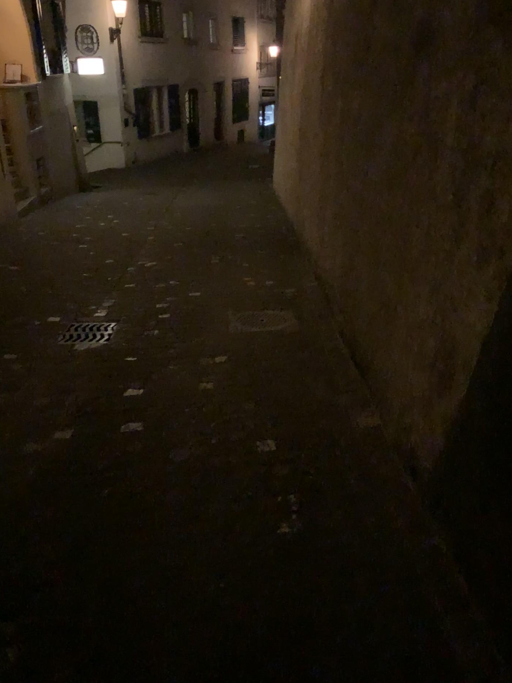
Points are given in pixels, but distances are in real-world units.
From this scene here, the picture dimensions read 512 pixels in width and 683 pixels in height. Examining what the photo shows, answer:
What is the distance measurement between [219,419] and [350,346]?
1164mm

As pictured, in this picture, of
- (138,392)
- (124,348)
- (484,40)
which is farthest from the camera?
(124,348)

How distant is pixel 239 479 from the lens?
238 centimetres

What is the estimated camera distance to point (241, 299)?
16.3 feet

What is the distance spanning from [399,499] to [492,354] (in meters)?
0.84

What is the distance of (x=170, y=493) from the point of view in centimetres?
231

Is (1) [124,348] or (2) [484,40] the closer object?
(2) [484,40]

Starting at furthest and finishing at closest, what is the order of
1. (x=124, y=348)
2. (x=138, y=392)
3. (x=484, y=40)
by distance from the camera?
(x=124, y=348)
(x=138, y=392)
(x=484, y=40)

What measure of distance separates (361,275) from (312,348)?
2.40ft

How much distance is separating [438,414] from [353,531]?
1.69ft

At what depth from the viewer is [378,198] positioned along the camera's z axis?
117 inches

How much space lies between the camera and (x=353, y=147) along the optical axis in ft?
11.9

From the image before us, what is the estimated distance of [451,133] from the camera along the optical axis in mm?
1914

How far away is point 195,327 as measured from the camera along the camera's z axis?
14.2 ft

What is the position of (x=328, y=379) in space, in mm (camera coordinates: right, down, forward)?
(422, 217, 3344)

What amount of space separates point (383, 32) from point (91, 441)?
8.15ft

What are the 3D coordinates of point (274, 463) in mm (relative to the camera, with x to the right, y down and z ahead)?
(79, 524, 2485)

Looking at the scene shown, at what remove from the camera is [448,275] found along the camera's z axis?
6.22ft

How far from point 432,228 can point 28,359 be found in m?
2.78

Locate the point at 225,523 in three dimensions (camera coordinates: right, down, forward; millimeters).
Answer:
(-112, 665, 2116)

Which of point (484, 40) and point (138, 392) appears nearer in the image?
point (484, 40)

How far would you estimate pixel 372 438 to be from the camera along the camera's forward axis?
8.68 feet
